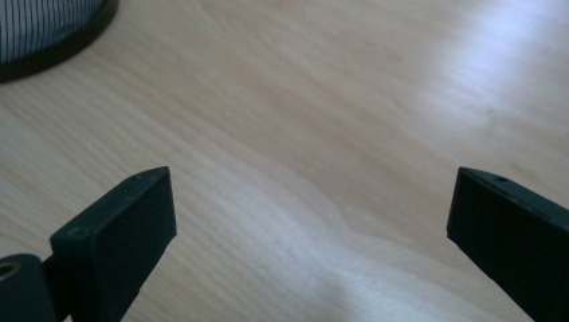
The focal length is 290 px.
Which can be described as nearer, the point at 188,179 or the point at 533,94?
the point at 188,179

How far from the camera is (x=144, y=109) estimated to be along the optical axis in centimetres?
20.9

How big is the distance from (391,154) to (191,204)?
0.447ft

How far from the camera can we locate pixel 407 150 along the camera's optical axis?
0.671 ft

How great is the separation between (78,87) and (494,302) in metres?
0.304

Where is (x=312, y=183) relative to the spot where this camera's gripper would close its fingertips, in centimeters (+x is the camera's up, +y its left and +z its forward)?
(-0.5, -0.9, 7.5)

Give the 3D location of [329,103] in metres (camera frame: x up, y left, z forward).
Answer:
(0.044, -0.035, 0.222)

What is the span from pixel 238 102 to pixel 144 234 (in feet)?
0.511

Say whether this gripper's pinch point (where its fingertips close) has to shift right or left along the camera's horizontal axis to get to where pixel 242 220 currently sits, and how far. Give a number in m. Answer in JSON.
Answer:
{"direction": "left", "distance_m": 0.033}

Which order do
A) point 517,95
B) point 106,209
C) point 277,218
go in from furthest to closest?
point 517,95 → point 277,218 → point 106,209

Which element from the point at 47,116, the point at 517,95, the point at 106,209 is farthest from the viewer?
the point at 517,95

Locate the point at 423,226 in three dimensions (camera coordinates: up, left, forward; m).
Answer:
(-0.039, -0.085, 0.177)

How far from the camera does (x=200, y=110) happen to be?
0.693ft

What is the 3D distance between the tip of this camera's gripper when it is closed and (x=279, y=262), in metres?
0.069

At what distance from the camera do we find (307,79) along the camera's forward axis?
0.769ft

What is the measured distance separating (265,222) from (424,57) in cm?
20.6

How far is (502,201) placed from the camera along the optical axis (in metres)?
0.075

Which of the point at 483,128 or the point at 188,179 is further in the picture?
the point at 483,128

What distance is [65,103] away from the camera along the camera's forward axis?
0.207 m

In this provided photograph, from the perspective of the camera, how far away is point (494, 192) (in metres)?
0.077

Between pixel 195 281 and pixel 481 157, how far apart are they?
0.674 feet

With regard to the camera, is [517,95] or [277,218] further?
[517,95]

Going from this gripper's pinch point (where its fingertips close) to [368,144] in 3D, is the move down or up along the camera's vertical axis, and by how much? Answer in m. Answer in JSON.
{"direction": "up", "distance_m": 0.021}

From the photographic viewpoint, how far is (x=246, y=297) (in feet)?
0.497

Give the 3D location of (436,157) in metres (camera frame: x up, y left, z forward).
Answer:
(0.003, -0.108, 0.203)

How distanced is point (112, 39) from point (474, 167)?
0.301 m

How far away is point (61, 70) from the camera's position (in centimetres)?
22.4
